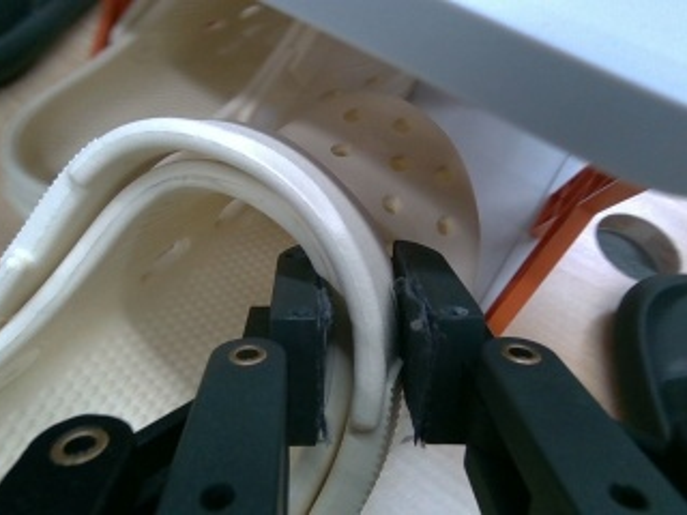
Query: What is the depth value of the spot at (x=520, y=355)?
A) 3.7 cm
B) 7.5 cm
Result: B)
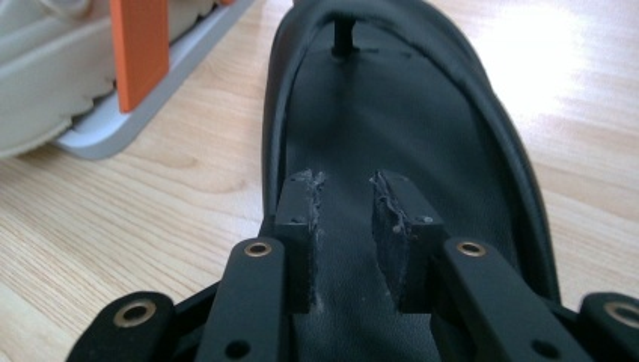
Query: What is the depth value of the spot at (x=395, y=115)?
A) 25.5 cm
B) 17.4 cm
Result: B)
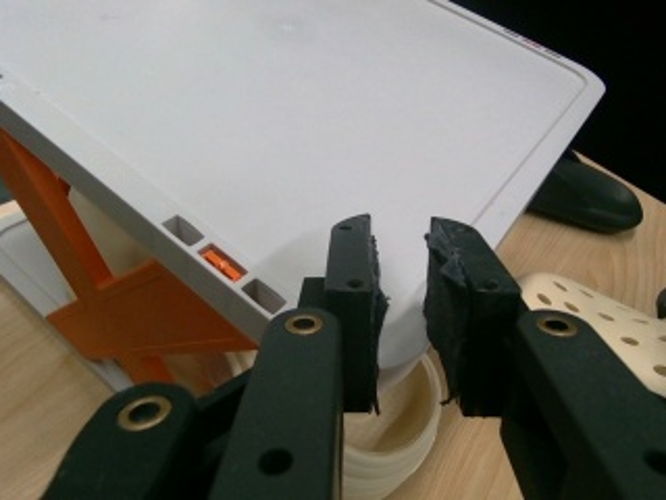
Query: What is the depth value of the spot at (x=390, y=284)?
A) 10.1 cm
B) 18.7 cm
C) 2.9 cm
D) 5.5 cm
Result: A)
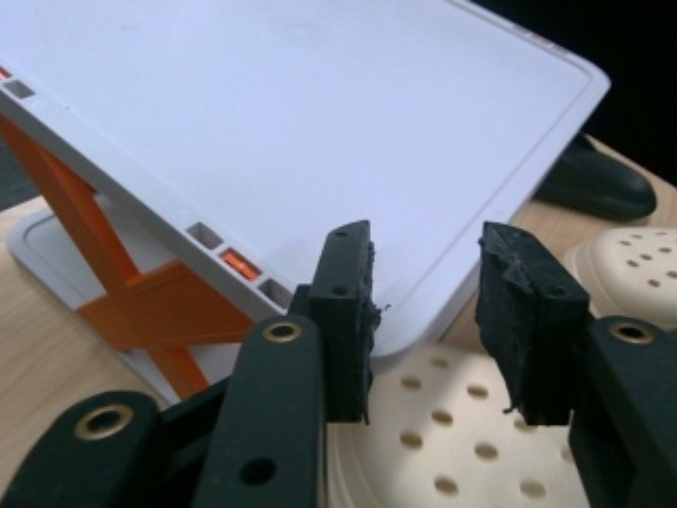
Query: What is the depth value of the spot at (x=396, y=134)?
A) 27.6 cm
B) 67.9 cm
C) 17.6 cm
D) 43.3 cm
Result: C)
